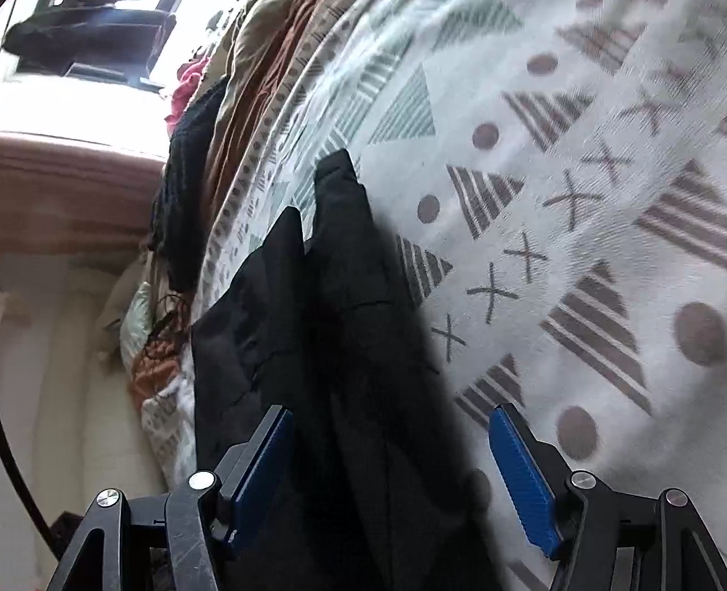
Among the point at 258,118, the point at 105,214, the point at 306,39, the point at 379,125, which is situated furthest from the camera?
the point at 105,214

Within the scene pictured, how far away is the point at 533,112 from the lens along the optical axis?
112 millimetres

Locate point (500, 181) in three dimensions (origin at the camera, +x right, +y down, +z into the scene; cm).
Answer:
(5.2, -4.5, 12.3)

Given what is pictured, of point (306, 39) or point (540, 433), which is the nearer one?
point (540, 433)

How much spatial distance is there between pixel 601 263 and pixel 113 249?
1.880m

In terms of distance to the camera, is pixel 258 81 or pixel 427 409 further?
pixel 258 81

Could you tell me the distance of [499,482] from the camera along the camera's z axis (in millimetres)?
97

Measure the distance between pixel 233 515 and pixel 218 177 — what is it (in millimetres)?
730

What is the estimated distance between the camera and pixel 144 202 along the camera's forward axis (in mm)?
1305

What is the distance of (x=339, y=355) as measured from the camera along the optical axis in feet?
0.451

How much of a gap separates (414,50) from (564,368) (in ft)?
0.733

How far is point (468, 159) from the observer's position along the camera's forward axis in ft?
0.460

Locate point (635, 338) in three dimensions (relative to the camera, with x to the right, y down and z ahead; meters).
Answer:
(0.069, 0.010, 0.069)

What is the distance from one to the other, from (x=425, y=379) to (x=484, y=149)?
3.95 inches

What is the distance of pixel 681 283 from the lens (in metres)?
0.060

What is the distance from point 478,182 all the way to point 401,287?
60 mm

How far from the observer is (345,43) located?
0.309m

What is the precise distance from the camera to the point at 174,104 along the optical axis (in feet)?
4.059

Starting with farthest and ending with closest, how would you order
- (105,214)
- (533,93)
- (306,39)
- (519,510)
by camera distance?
(105,214) > (306,39) > (533,93) > (519,510)

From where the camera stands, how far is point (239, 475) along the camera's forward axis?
0.255 ft

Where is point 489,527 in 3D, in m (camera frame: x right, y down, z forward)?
(0.042, 0.079, 0.095)

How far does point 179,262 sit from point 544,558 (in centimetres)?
83.3

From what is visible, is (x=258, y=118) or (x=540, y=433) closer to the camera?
(x=540, y=433)
